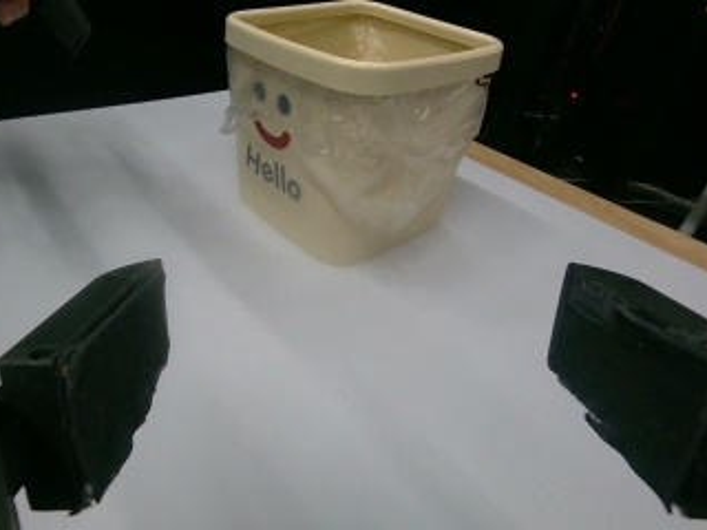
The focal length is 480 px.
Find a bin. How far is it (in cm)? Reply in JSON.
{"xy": [361, 76], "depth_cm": 27.0}
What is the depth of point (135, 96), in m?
1.076
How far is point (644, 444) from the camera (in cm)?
7.6
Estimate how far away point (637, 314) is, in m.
0.076
